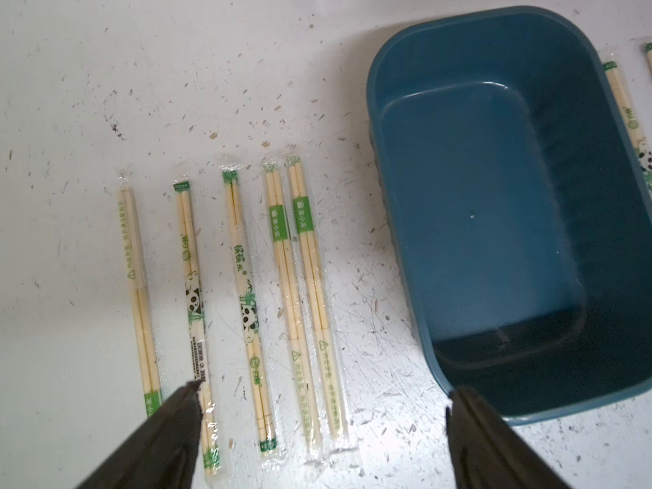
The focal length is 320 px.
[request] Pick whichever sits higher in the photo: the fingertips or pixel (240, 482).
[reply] The fingertips.
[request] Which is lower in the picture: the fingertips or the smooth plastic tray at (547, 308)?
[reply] The fingertips.
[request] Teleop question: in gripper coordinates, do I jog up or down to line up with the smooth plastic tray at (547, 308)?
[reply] Down.
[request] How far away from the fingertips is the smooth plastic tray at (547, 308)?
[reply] 9.2 inches.
